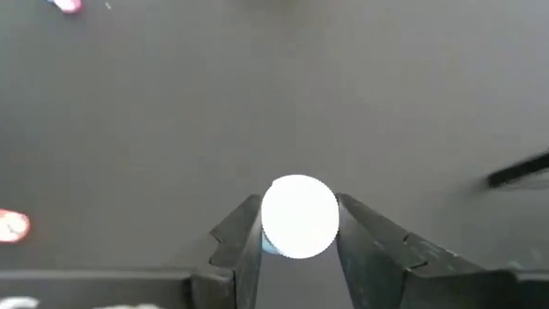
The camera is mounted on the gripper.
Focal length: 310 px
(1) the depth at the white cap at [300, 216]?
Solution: 102 mm
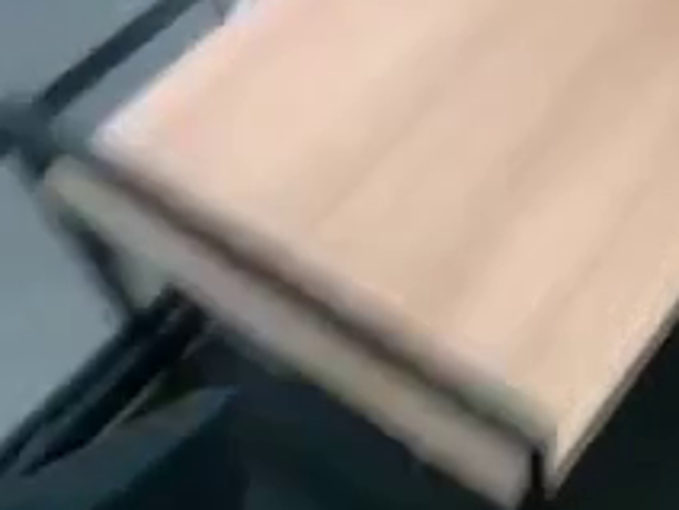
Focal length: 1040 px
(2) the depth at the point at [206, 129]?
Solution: 356 mm
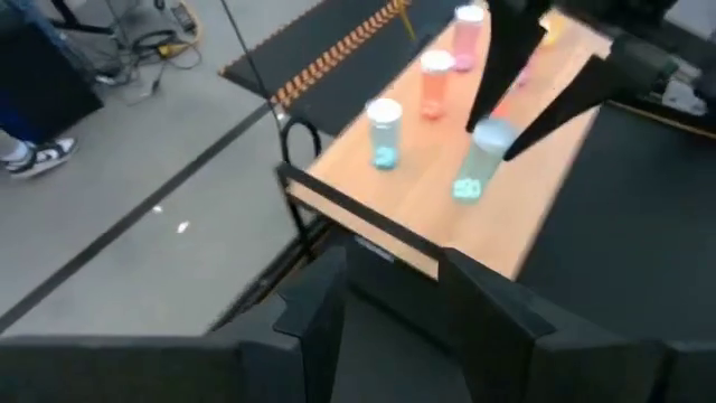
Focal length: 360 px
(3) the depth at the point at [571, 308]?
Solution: 393 mm
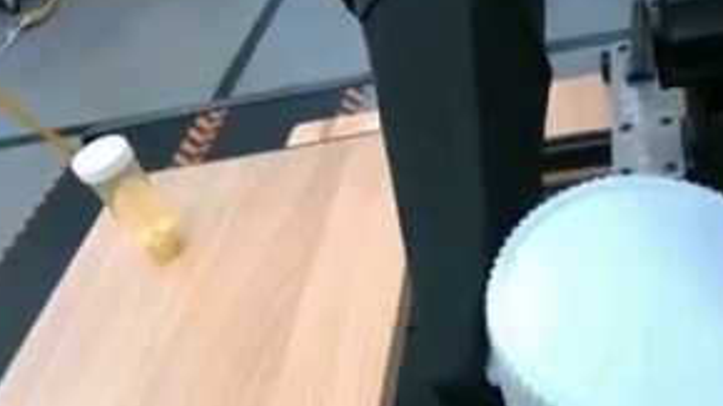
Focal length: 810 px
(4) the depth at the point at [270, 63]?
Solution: 2995 mm
